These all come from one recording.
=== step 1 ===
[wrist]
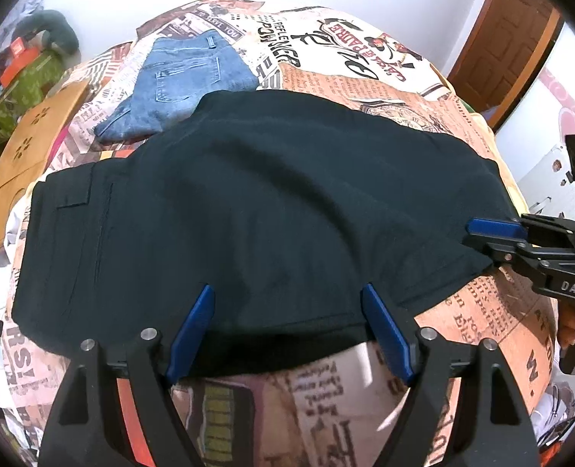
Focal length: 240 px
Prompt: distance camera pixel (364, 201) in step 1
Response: 137 mm

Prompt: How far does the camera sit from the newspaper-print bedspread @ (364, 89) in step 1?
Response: 312 mm

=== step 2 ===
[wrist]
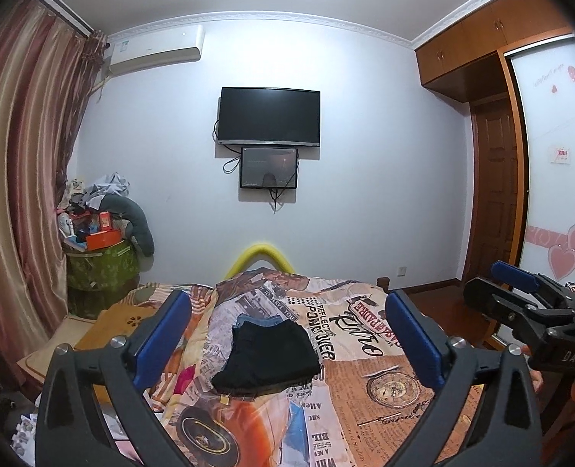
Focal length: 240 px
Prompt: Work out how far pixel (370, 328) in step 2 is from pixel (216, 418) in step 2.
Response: 572 mm

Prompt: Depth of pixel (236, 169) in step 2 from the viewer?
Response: 1638 mm

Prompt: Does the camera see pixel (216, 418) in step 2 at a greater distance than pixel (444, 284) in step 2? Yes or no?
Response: No

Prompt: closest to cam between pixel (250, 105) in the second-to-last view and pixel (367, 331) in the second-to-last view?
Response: Pixel (367, 331) in the second-to-last view

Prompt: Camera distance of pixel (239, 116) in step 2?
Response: 1501 mm

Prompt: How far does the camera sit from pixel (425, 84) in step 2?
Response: 1631 mm

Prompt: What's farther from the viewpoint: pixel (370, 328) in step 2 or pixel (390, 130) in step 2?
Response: Pixel (390, 130) in step 2

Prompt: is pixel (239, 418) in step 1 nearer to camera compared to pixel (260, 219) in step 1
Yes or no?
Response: Yes

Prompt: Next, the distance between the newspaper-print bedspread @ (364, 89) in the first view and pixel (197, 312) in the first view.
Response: 381 mm

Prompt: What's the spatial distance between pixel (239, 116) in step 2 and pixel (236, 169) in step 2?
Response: 390 mm

